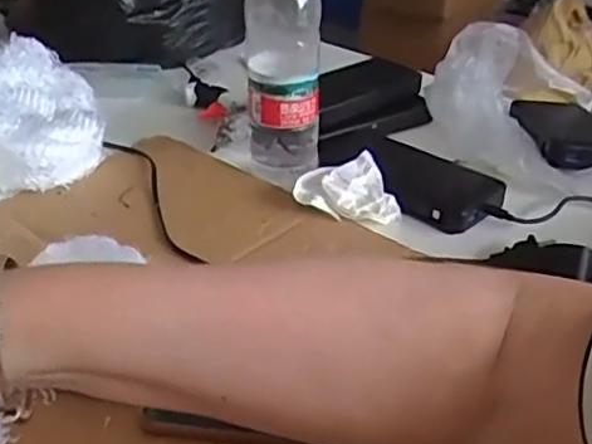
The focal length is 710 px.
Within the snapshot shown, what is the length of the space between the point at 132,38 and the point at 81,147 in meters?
0.290

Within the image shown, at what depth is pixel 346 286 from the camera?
285 mm

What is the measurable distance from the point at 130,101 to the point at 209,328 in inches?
24.85

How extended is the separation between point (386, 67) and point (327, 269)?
514 millimetres

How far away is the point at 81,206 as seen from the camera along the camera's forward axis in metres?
0.618

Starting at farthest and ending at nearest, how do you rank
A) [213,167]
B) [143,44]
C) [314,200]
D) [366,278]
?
[143,44] > [213,167] > [314,200] > [366,278]

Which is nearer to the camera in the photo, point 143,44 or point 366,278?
point 366,278

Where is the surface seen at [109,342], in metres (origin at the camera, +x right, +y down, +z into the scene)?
(-0.066, 0.043, 0.251)

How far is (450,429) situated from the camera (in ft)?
0.938

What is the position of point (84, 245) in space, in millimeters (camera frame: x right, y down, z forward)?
(-140, 16, 465)

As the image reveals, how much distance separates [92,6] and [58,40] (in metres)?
0.130

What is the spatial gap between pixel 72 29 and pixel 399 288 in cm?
79.0

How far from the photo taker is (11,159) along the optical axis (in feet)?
2.046

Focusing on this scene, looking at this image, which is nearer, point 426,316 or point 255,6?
point 426,316

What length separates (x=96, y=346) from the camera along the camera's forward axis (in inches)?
9.78

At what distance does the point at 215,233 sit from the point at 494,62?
0.333 meters

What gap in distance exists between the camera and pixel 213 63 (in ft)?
3.088

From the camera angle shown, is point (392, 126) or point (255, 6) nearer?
point (255, 6)

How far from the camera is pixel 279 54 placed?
0.631 metres

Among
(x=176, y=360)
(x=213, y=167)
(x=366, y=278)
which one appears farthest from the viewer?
(x=213, y=167)

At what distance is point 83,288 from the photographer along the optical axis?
0.242 m

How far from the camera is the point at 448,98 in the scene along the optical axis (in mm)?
689

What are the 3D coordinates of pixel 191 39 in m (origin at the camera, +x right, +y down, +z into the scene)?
(-0.134, -0.233, 0.898)
